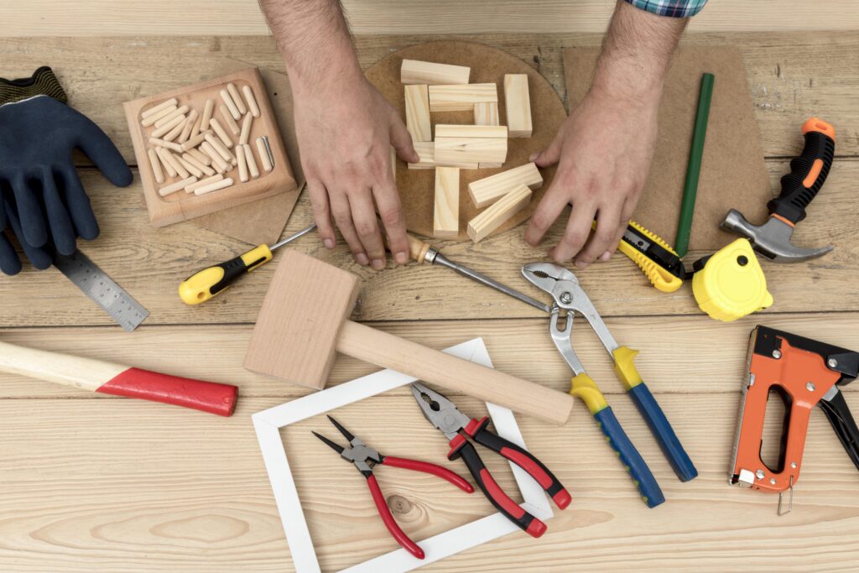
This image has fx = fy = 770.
Prompt: The wooden mallet at [330, 330], length end to end (centimetres)? Digits only.
Response: 30.5

Prompt: Any idea how wide the wooden mallet at [330, 330] is (centimetres)? Digits only.
Response: 10.7

